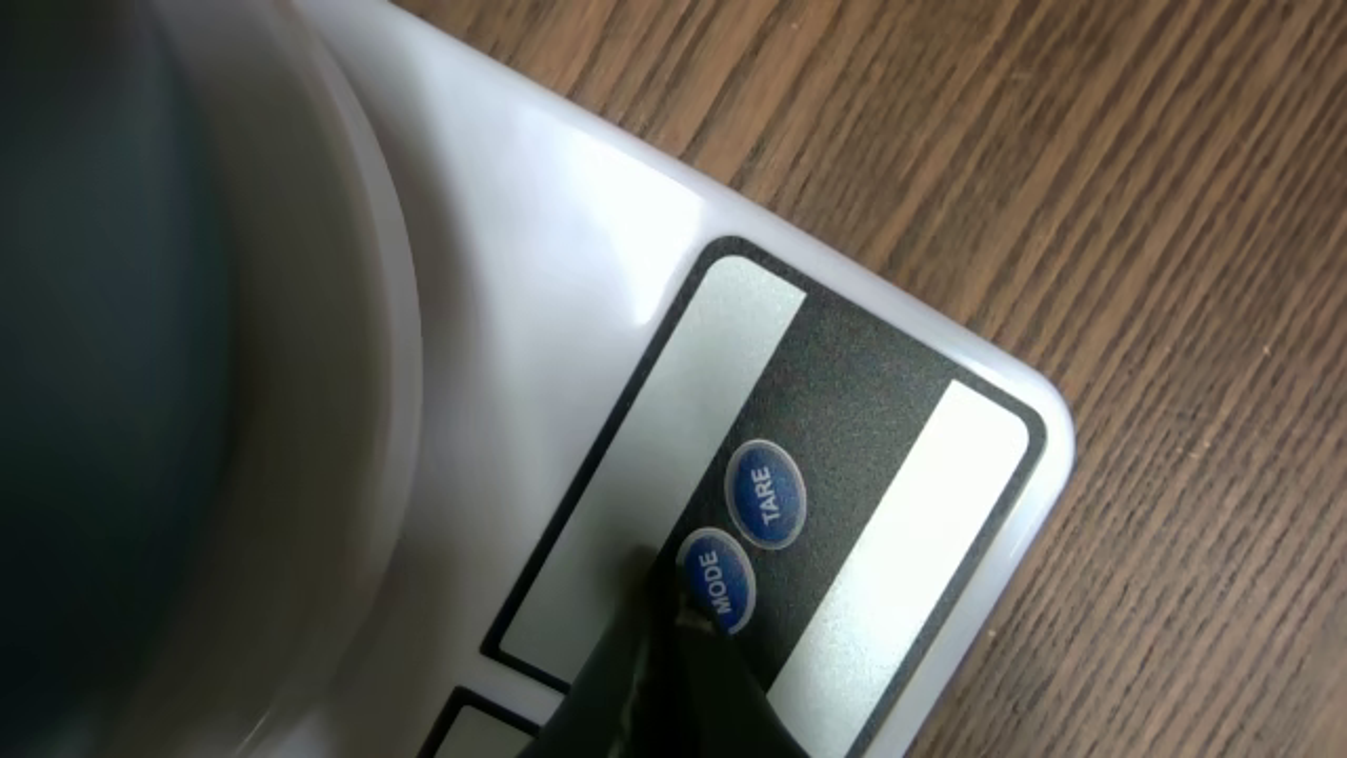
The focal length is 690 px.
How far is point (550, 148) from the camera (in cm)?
9.4
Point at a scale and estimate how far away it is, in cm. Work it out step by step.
Location: (704, 401)
Edges: (422, 382), (1067, 412)
Size in the image = √((1067 − 422)² + (412 − 382)²) = 646 px
Real size ≈ 9.1 cm
Distance = focal length × real size / size in the image = 690 × 9.1 / 646 = 9.7 cm
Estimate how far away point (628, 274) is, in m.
0.094
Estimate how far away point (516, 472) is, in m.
0.095
